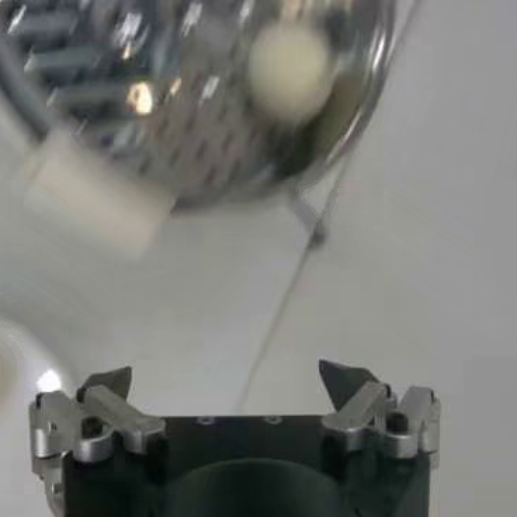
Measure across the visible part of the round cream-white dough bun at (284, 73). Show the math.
Physical span ≈ 7.1 cm
Edges: (247, 73), (333, 73)
Span in pixels = 333 − 247 = 86 px
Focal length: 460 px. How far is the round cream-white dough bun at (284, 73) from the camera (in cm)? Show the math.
Depth = focal length × physical span ÷ span in pixels = 460 × 7.1 ÷ 86 = 38.0 cm
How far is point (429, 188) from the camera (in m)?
0.66
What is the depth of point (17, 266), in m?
0.45
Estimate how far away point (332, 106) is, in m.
0.38
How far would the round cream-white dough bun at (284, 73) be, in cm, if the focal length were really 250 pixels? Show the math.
Depth = focal length × physical span ÷ span in pixels = 250 × 7.1 ÷ 86 = 20.6 cm
